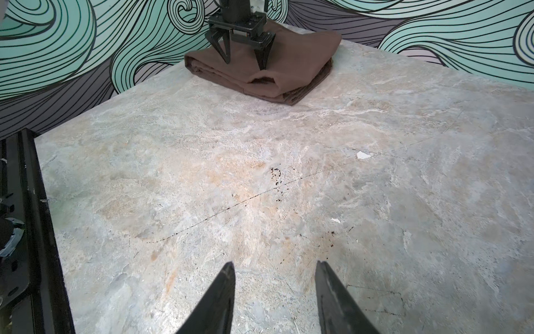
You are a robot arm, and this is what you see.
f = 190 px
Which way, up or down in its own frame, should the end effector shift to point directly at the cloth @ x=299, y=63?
It's up in the gripper's frame.

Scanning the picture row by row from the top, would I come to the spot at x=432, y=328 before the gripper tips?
No.

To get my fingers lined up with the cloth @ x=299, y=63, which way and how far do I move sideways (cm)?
Approximately 6.5 centimetres to the right.

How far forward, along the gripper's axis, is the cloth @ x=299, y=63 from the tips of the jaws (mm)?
The cloth @ x=299, y=63 is 409 millimetres ahead.

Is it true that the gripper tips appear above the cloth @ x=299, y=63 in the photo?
No.

